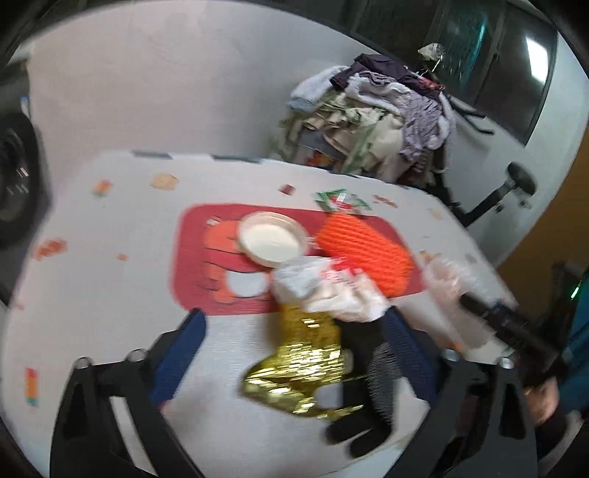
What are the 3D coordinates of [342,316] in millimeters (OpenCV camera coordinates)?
(41, 60, 179)

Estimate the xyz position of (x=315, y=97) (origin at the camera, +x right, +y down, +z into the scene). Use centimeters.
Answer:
(9.7, -62.9, 82.3)

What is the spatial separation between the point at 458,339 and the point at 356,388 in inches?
8.83

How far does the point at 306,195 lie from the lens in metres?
0.41

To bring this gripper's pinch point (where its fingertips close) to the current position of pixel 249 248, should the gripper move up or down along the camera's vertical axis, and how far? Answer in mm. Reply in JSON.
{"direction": "up", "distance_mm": 30}

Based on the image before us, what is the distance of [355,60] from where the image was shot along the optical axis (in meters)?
0.87

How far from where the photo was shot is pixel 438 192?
1.02m

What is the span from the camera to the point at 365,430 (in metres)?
0.15

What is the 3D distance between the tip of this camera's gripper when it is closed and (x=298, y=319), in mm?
68

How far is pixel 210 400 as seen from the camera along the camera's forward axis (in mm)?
150

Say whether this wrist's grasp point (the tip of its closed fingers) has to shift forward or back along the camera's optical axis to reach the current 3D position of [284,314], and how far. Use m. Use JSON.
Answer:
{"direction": "forward", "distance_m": 0.067}

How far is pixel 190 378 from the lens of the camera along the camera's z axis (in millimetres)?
158

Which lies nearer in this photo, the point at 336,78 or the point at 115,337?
the point at 115,337

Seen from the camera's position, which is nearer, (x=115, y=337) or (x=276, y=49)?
(x=115, y=337)

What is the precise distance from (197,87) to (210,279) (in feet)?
2.99

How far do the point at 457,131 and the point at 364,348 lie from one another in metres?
1.59

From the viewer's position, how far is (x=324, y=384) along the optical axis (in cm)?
16.7

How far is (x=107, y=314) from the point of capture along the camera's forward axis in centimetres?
16.4

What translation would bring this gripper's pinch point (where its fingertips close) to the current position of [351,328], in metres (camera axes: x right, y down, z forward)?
(0.052, 0.039, 0.056)

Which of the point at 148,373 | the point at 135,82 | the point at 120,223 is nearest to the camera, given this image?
the point at 148,373

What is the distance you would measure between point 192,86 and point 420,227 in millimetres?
981

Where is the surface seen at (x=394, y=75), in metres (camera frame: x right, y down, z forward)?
(0.454, -0.756, 0.726)

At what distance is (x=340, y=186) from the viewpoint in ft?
1.56

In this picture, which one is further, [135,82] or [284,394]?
[135,82]

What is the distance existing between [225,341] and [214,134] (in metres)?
1.01

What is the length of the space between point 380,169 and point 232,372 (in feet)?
2.58

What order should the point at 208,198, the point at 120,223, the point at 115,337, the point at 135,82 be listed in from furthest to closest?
1. the point at 135,82
2. the point at 208,198
3. the point at 120,223
4. the point at 115,337
